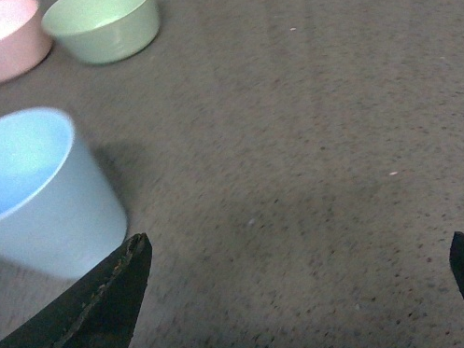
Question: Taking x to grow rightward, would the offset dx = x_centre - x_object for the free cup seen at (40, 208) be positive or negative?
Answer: positive

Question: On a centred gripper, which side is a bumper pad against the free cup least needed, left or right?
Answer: right

